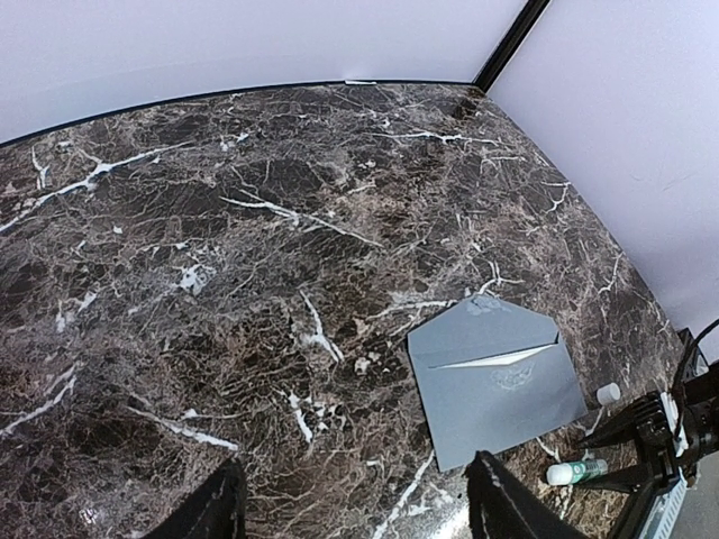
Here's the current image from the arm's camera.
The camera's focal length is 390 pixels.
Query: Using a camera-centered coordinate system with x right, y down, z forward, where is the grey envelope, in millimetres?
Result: (143, 102, 350)
